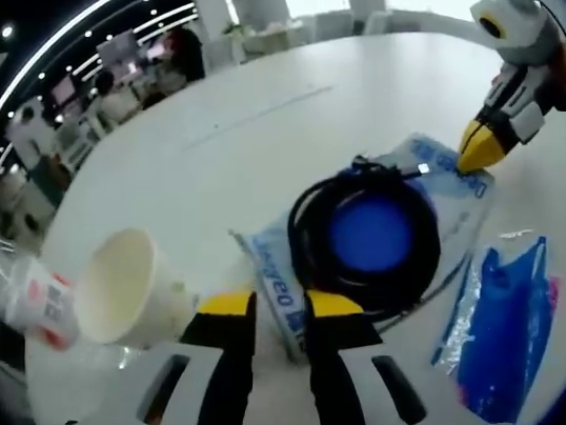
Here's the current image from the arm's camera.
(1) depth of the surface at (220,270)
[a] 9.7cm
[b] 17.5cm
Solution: b
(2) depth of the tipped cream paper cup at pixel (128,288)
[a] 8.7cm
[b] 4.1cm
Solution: a
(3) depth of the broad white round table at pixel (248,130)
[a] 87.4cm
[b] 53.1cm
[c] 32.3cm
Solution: c
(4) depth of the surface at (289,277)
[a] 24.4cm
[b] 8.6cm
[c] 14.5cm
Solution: c
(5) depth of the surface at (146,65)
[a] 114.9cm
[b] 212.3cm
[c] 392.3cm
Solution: b
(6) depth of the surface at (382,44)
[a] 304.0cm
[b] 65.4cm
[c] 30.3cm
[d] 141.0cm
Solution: b
